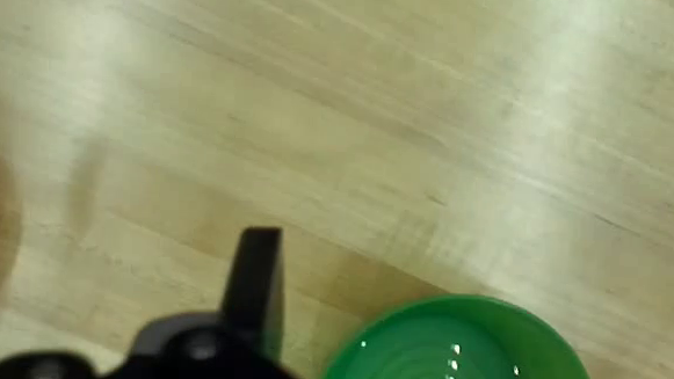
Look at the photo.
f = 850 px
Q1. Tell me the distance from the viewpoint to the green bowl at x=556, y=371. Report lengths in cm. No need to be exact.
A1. 37 cm

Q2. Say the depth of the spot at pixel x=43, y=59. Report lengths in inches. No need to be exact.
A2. 14 in

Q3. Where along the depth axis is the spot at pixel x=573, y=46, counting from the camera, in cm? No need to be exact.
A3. 37 cm

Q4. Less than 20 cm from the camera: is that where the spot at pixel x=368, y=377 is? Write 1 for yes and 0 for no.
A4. 0

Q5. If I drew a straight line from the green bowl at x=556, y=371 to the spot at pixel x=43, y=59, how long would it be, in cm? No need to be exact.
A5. 25 cm

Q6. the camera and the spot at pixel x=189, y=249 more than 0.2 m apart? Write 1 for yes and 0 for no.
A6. 1

